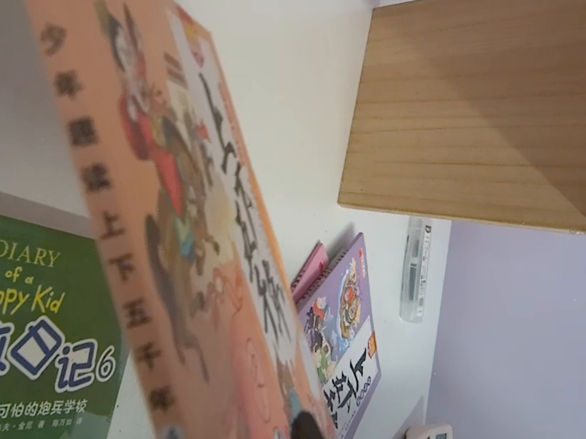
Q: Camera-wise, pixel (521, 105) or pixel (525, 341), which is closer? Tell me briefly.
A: Between pixel (521, 105) and pixel (525, 341), the lens is nearest to pixel (521, 105).
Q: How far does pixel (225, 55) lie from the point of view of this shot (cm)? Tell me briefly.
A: From the viewpoint of this photo, pixel (225, 55) is 29.9 cm away.
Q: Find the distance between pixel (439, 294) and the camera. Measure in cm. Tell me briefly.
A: Measured from the camera, pixel (439, 294) is 78.2 cm away.
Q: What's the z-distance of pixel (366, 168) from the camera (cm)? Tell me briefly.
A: The range from the camera to pixel (366, 168) is 45.0 cm.
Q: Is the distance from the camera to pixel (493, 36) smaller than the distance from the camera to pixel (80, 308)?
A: nope
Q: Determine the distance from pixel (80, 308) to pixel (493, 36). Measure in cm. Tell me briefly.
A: The actual distance between pixel (80, 308) and pixel (493, 36) is close to 39.2 cm.
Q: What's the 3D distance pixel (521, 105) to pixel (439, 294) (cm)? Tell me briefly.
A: Straight-line distance, pixel (521, 105) to pixel (439, 294): 44.1 cm.
